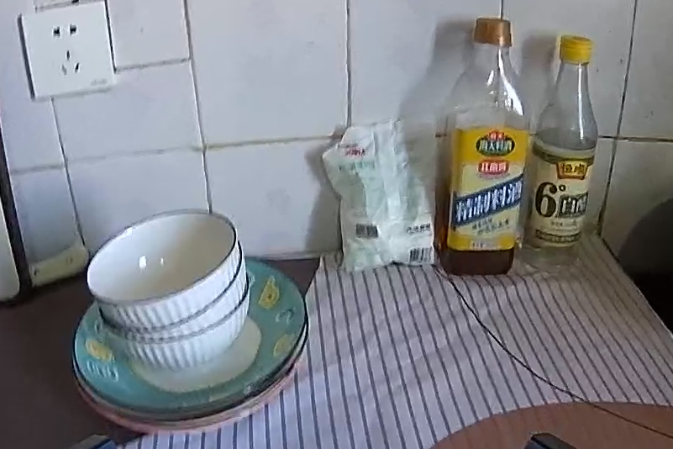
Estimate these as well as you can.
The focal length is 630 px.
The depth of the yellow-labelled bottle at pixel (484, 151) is 0.572 m.
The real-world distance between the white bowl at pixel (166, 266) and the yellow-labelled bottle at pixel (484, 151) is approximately 0.309 m.
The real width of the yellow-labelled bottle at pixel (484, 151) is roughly 0.082 m.
